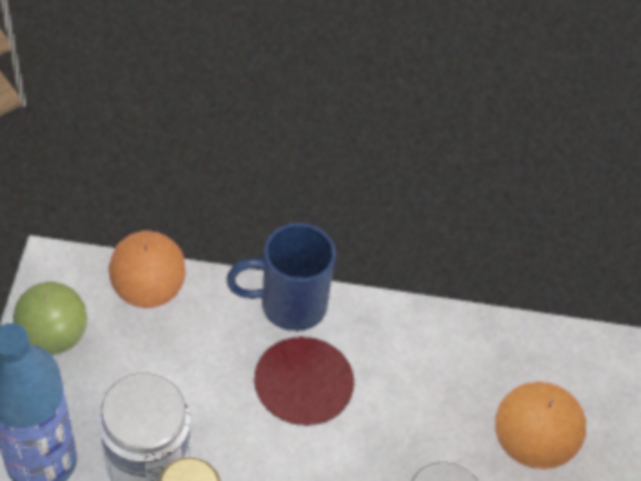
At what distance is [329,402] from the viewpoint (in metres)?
1.195

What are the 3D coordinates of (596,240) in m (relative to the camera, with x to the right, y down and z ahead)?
(0.512, 0.001, 2.399)

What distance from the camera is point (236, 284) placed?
48.08 inches

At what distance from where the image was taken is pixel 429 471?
1.059m

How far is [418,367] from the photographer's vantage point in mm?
1230

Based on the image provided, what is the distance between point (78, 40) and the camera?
261.9cm

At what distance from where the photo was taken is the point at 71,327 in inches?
45.90

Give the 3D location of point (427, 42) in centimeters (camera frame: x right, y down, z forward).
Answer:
(22.4, -42.0, 267.5)

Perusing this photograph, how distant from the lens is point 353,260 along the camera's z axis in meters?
2.332

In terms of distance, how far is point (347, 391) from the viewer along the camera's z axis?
120.4 centimetres
